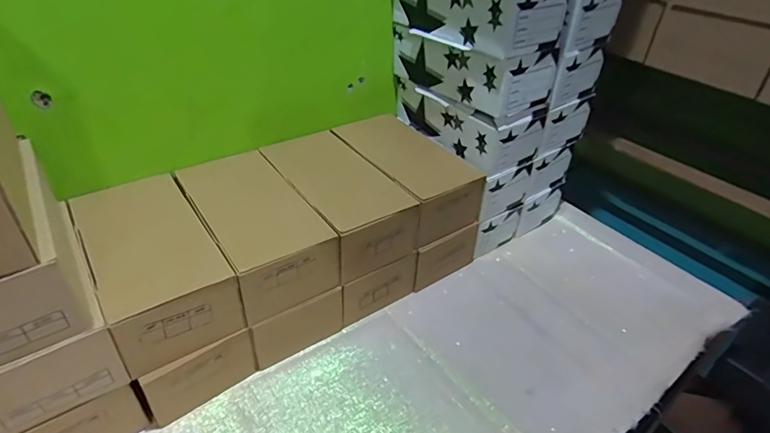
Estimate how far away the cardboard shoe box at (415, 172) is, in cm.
83.7
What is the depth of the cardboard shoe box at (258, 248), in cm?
70.7
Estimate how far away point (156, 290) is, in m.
0.587
